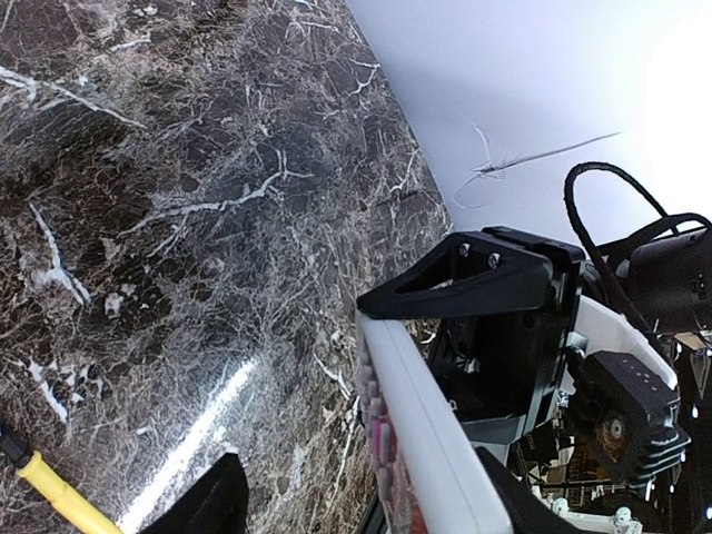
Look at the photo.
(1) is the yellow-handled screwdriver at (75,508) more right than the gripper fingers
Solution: nope
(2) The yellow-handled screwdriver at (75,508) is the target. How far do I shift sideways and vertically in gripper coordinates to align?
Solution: left: 15.1 cm and down: 9.1 cm
